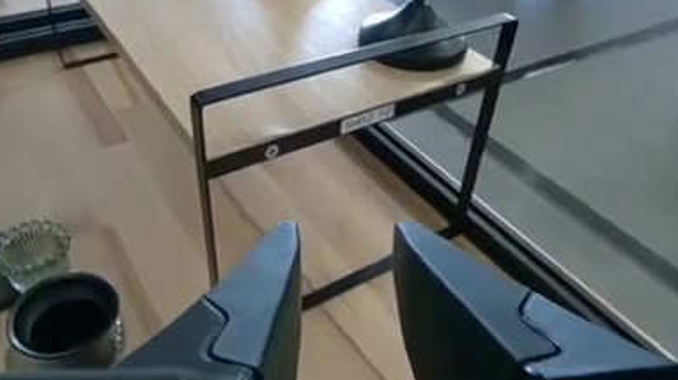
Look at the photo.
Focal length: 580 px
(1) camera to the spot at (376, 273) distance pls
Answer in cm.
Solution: 41.7 centimetres
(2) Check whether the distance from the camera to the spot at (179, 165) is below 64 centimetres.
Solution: yep
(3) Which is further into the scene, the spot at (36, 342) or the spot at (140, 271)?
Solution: the spot at (140, 271)
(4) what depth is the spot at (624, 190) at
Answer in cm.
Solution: 188.3 centimetres
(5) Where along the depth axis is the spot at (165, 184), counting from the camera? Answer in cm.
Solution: 46.9 centimetres
